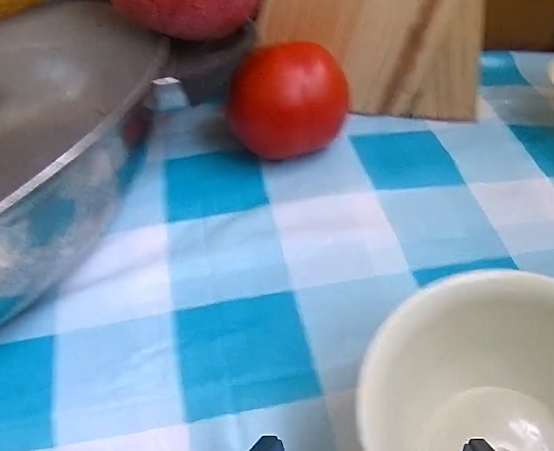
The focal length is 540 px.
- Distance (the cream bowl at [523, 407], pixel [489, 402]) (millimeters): 13
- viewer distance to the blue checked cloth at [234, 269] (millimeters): 251
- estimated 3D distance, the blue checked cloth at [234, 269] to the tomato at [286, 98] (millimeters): 92
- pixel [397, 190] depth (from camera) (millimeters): 291
